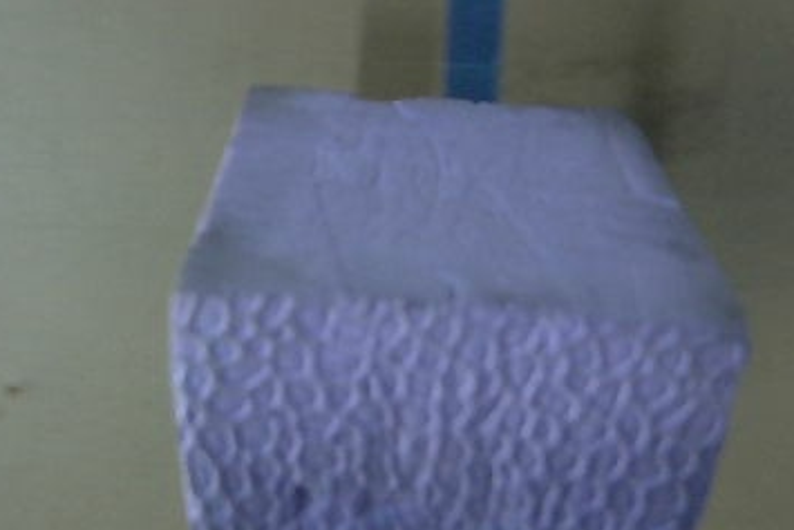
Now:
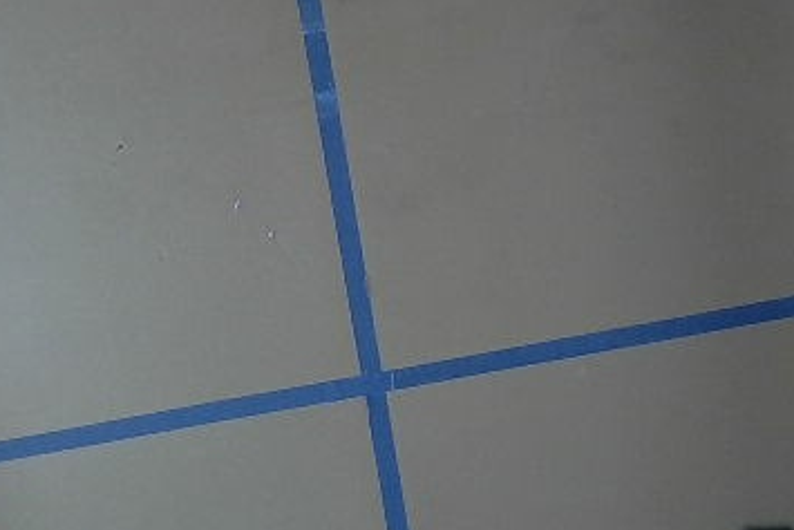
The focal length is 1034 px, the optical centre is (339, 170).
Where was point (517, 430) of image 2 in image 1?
out of view
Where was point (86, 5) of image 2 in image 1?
out of view
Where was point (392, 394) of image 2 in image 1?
out of view
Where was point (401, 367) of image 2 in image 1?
out of view
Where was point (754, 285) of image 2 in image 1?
out of view
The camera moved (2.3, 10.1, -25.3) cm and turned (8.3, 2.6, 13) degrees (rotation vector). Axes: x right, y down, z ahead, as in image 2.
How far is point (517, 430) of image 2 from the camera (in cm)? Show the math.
In image 1: out of view, so can't triangulate
Estimated depth ≈ 49.0 cm
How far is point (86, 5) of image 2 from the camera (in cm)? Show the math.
In image 1: out of view, so can't triangulate
Estimated depth ≈ 44.3 cm
